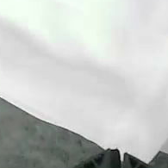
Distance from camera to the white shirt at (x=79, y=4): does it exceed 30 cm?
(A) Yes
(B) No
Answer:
B
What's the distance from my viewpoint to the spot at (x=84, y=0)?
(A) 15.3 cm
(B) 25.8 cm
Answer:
A
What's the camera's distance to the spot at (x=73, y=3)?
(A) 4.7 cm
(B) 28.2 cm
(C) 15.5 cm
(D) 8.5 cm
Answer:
C
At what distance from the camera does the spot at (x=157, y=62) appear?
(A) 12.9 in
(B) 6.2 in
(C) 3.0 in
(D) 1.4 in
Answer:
B
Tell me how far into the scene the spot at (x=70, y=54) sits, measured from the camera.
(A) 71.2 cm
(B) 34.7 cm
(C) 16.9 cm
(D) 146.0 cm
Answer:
C
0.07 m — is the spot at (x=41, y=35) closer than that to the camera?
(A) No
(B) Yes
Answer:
A
